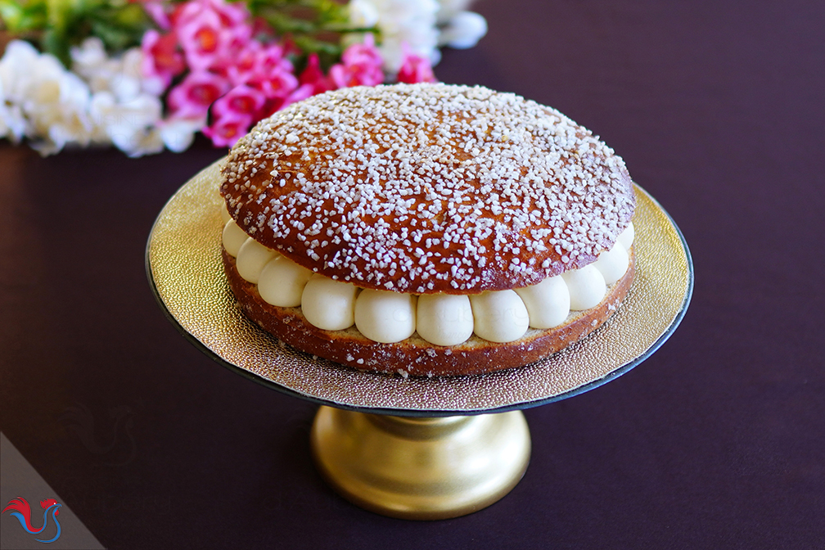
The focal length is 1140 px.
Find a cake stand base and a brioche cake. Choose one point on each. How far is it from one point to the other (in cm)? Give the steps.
Cake stand base: at (420, 461), depth ≈ 66.9 cm
Brioche cake: at (425, 229), depth ≈ 56.1 cm
Gap across the image ≈ 13.1 cm
Depth gap = 66.9 - 56.1 = 10.8 cm
Total distance = sqrt(gap across the image^2 + depth gap^2) = sqrt(13.1^2 + 10.8^2) = 17.0 cm
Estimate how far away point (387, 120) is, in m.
0.624
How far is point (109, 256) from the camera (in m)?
0.833
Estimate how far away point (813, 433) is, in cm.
69.9
